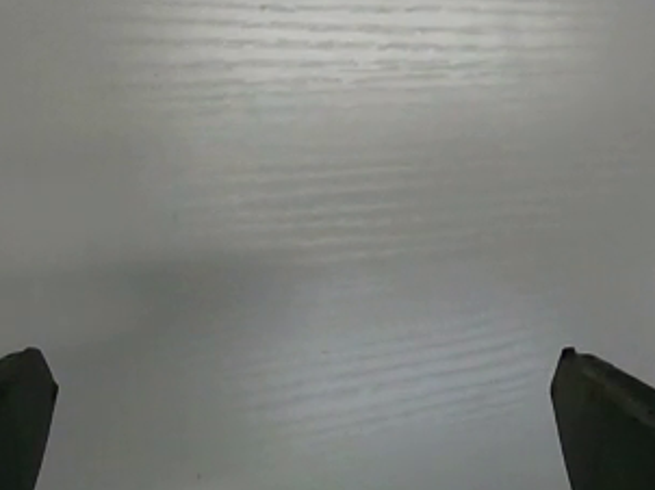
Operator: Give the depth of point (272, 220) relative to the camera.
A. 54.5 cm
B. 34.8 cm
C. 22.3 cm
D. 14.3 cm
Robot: C.
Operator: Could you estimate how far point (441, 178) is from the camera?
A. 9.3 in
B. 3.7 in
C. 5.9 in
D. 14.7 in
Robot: A.
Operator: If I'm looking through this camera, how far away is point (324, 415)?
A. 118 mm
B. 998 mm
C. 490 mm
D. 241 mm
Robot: D.
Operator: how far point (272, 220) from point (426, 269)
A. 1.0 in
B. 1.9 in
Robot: B.
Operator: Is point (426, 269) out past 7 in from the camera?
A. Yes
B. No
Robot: A.
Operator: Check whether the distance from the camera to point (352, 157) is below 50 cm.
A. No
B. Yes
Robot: B.
